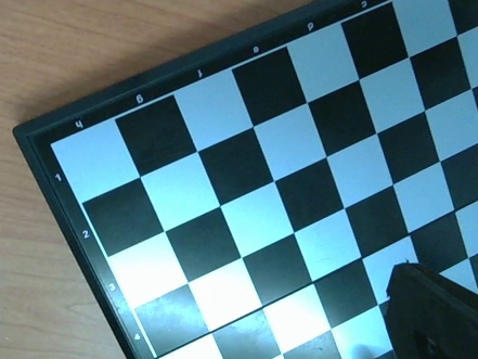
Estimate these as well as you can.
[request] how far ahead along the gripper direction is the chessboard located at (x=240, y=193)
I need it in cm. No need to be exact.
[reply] 12
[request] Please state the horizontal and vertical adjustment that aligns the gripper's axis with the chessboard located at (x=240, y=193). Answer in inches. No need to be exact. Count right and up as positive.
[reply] 1, -2
